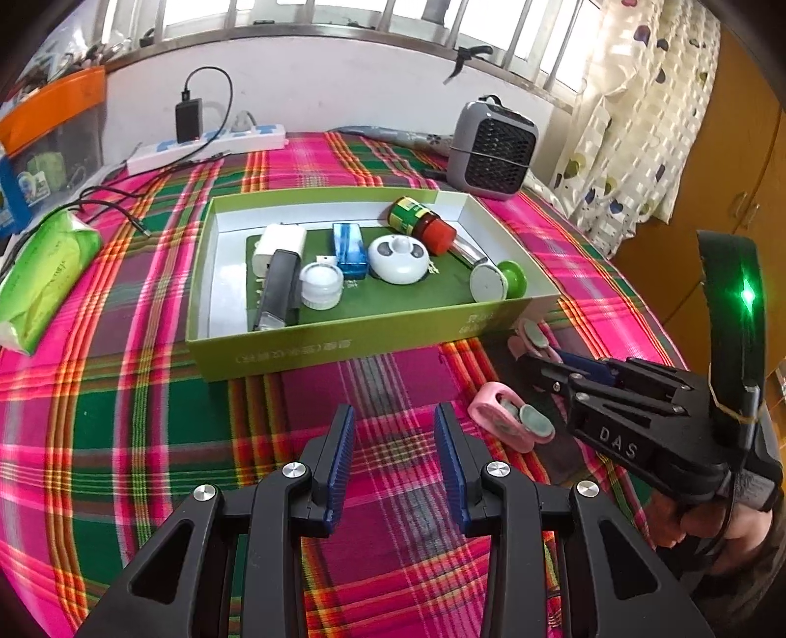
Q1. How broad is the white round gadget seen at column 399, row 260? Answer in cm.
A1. ~4 cm

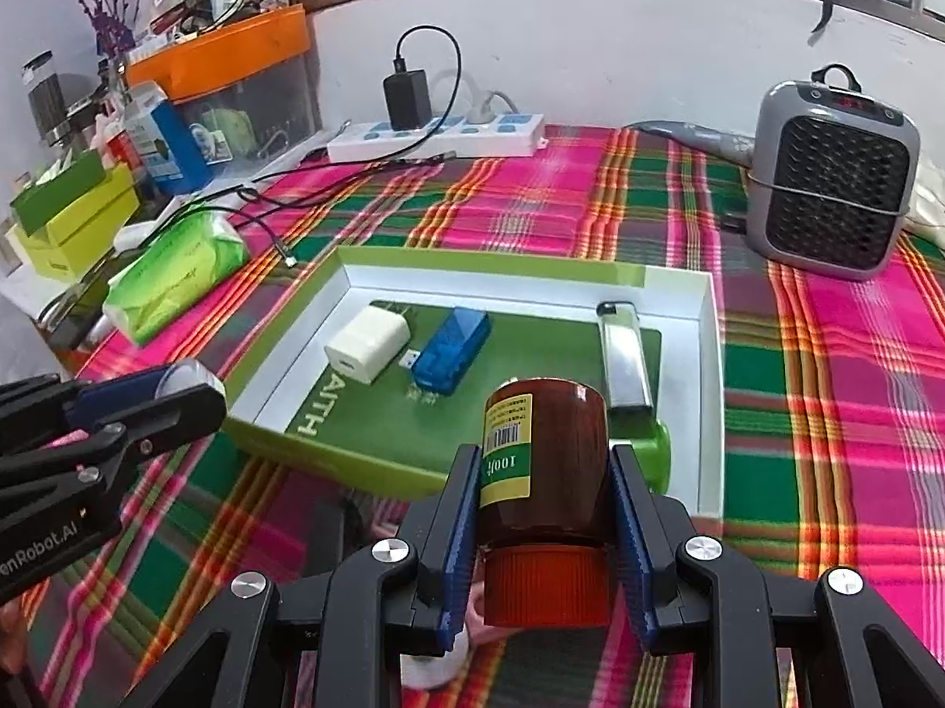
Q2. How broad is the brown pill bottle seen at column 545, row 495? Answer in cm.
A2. ~3 cm

